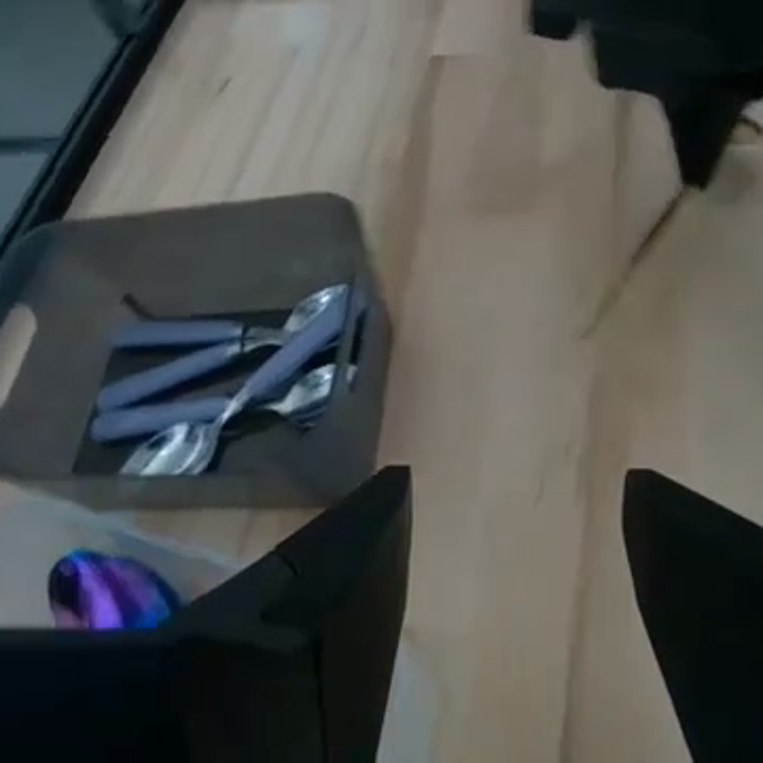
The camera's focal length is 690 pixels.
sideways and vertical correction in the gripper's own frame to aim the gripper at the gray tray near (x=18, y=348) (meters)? Move 0.258 m to the left and 0.052 m down.
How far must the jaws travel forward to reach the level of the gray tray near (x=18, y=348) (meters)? 0.261 m along the approach axis.
